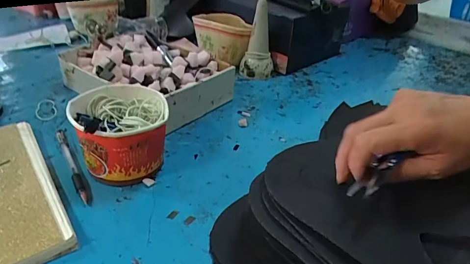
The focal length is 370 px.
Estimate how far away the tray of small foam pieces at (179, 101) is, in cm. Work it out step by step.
Edges: (62, 78), (232, 98)
Actual size parallel to the image plane ≈ 30.3 cm
Size in pixels = √((232 − 62)² + (98 − 78)²) = 171 px
Depth = focal length × actual size / size in pixels = 370 × 30.3 / 171 = 65.6 cm
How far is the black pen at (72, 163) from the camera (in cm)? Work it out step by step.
Edges: (59, 129), (86, 205)
Actual size parallel to the image plane ≈ 10.4 cm
Size in pixels = √((86 − 59)² + (205 − 129)²) = 81 px
Depth = focal length × actual size / size in pixels = 370 × 10.4 / 81 = 47.5 cm
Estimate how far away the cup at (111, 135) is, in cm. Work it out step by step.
Edges: (66, 115), (169, 115)
Actual size parallel to the image plane ≈ 13.1 cm
Size in pixels = 169 − 66 = 103 px
Depth = focal length × actual size / size in pixels = 370 × 13.1 / 103 = 47.1 cm
